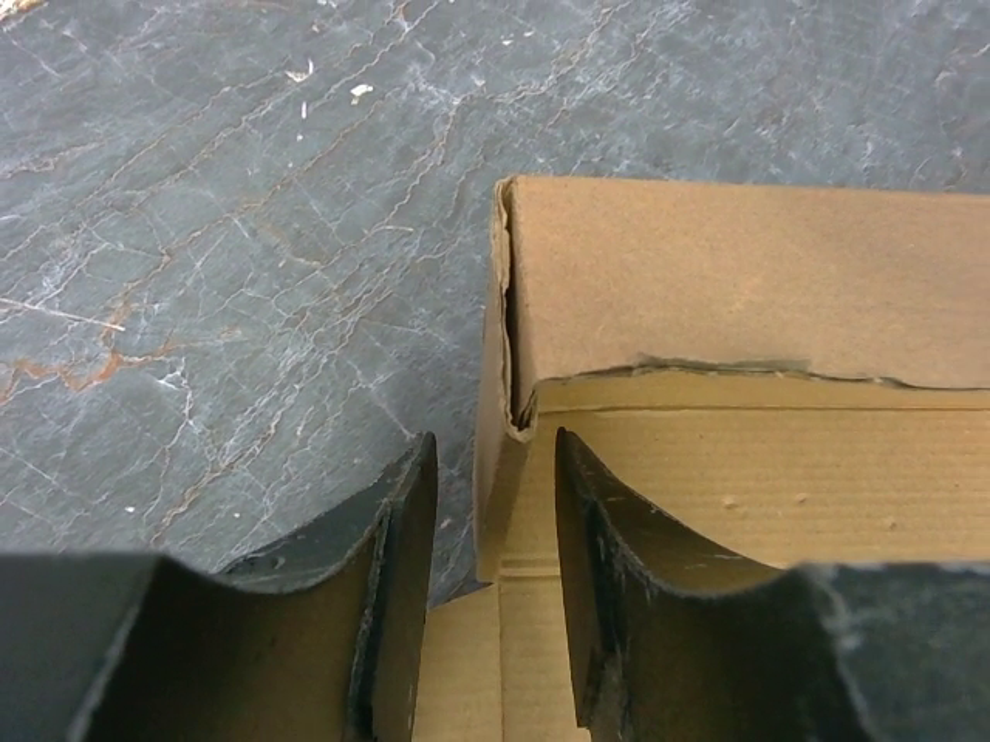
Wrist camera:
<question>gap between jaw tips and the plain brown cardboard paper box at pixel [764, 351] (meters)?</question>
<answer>0.075 m</answer>
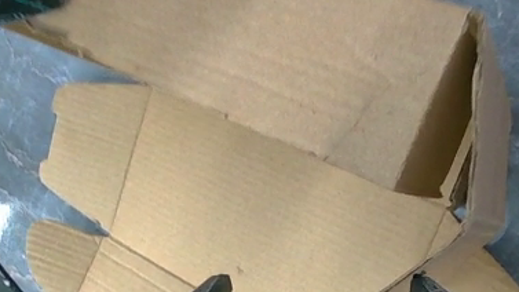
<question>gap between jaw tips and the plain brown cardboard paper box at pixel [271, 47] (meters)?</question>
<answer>0.071 m</answer>
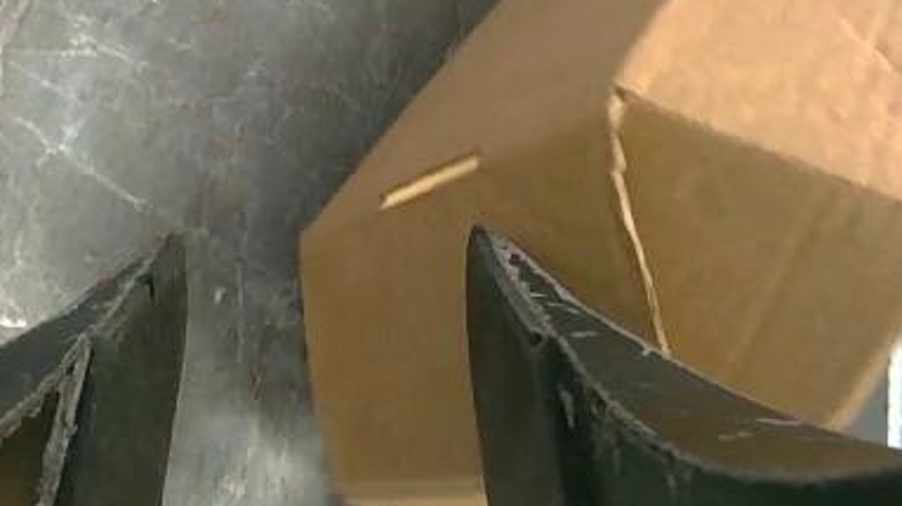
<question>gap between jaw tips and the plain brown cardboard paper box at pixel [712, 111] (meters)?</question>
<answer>0.063 m</answer>
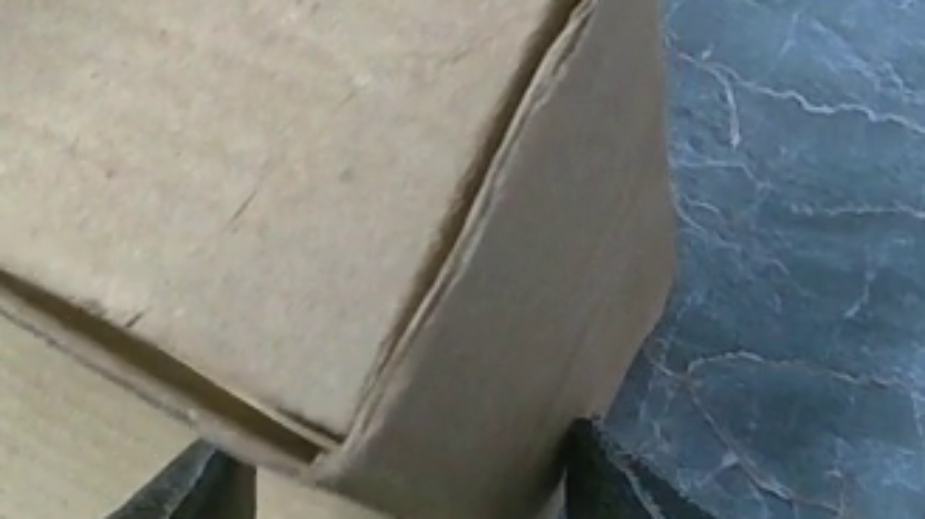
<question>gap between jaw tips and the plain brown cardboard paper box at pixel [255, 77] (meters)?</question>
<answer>0.071 m</answer>
